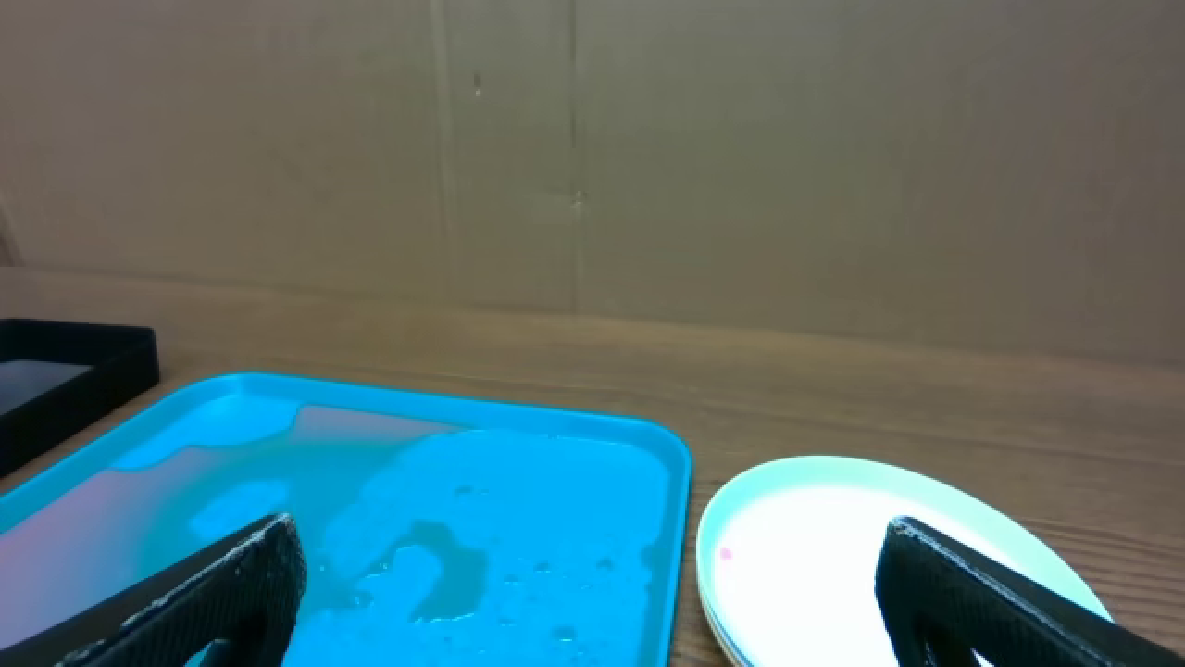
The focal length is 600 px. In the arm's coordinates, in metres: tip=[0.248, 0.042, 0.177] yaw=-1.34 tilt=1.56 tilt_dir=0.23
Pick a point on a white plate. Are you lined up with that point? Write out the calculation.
White plate: at (797, 519)
Where the gripper would land if it went straight down: below the picture
Offset right in the picture ≈ 0.121 m
Offset up in the picture ≈ 0.200 m
Picture right, in the arm's axes = (cos(yaw), sin(yaw)) = (cos(-1.34), sin(-1.34)) = (0.229, -0.973)
Picture up, in the arm's axes = (-sin(yaw), cos(yaw)) = (0.973, 0.229)
Move = offset right · picture right + offset up · picture up = 0.121 · (0.229, -0.973) + 0.200 · (0.973, 0.229) = (0.222, -0.072) m
Goal = tip + move = (0.248, 0.042) + (0.222, -0.072) = (0.470, -0.030) m
Distance to move = √(0.222² + (-0.072)²) = 0.233 m
Lined up (within 0.02 m)? 0.233 ≥ 0.02, so no
